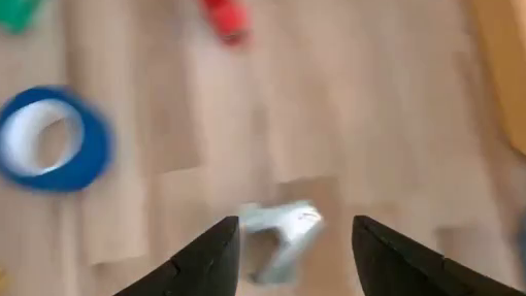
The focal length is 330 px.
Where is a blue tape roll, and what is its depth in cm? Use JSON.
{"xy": [43, 104], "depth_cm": 20.4}
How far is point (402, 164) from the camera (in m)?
0.21
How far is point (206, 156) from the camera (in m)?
0.21
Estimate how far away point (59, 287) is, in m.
0.20
